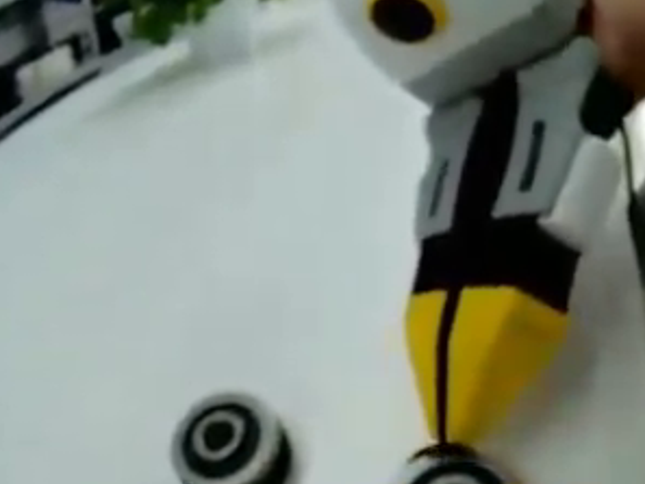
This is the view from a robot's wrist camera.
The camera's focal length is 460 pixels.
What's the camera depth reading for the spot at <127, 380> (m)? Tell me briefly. It's 0.210 metres away.
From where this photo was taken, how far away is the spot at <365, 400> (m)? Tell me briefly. About 0.171 metres.
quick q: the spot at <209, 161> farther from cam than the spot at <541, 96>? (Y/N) Y.
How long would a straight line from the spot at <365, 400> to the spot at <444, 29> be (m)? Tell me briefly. Roughly 0.138 metres in a straight line.
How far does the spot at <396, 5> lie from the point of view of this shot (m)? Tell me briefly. 0.136 metres.
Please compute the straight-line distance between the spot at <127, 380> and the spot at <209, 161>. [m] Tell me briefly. My estimate is 0.233 metres.
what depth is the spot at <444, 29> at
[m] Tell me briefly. Roughly 0.137 metres from the viewpoint.
